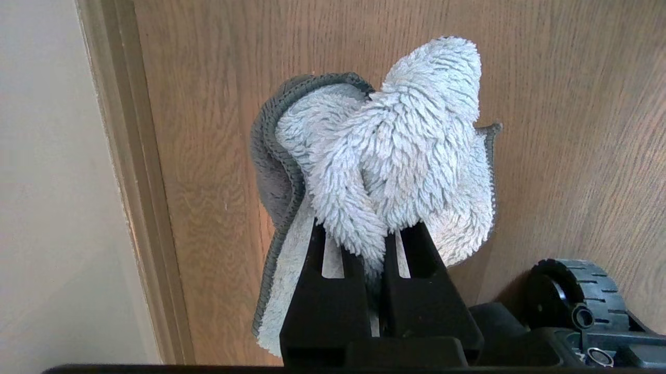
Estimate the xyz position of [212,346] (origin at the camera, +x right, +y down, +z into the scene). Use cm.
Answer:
(-22.0, 28.6, 62.4)

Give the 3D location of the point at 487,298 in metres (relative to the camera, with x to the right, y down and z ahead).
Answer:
(0.258, 0.179, 0.562)

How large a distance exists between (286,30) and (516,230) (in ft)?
1.398

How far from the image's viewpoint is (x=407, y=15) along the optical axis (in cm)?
38.9

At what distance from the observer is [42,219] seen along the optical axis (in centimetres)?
30.6

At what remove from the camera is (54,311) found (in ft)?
1.091

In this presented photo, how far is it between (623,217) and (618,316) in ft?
0.533

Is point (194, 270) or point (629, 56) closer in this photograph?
point (629, 56)

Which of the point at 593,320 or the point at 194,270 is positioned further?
the point at 194,270

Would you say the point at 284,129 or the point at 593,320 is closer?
the point at 284,129

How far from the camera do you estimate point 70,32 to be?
0.317 metres

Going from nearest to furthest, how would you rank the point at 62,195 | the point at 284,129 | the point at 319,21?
1. the point at 284,129
2. the point at 62,195
3. the point at 319,21

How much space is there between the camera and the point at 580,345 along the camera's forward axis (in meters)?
0.362

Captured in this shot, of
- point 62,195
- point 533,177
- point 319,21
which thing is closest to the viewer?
point 62,195

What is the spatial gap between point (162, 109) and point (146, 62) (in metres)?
0.057

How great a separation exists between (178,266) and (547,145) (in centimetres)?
56.7

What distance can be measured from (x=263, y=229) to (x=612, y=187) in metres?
0.502

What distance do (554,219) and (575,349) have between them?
0.200 metres

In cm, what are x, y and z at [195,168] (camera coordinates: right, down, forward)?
(-18.8, -3.1, 46.7)

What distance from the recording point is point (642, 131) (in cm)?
44.1

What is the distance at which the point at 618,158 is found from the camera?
456 mm

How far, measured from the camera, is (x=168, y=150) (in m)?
0.455

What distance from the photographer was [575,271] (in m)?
0.444
